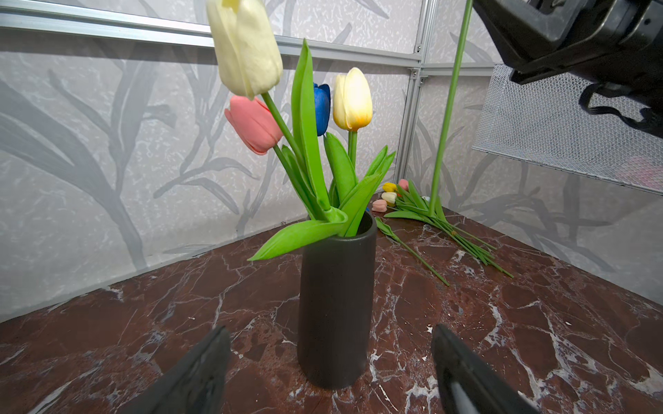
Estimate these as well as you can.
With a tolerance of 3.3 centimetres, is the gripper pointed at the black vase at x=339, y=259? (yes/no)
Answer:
no
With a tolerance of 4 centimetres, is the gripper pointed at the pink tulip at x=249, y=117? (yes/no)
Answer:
no
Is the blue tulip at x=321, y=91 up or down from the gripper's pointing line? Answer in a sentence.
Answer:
In the gripper's own frame, the vertical direction toward the blue tulip at x=321, y=91 is up.
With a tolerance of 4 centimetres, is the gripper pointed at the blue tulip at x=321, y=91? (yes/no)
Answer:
no
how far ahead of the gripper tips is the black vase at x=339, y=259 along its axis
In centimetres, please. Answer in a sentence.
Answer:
The gripper's remaining advance to be level with the black vase at x=339, y=259 is 11.1 centimetres.
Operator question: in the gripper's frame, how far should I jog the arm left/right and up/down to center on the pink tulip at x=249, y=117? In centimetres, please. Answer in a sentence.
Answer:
In gripper coordinates, pointing the fingers straight at the pink tulip at x=249, y=117 calls for a shift of 6.1 centimetres to the left and 6.4 centimetres up.
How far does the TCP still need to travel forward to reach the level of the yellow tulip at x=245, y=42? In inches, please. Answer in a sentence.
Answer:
Depth-wise, along the approach, the yellow tulip at x=245, y=42 lies in front of the fingers by 2.7 inches.
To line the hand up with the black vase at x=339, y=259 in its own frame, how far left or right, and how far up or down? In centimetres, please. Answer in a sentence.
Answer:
Aligning the claw with the black vase at x=339, y=259 in the tool frame takes 1.1 centimetres to the right and 5.1 centimetres down.
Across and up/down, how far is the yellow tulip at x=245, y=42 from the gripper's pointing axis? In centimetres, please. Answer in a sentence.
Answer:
The sideways and vertical offset from the gripper's axis to the yellow tulip at x=245, y=42 is 3.9 centimetres to the left and 10.3 centimetres up.
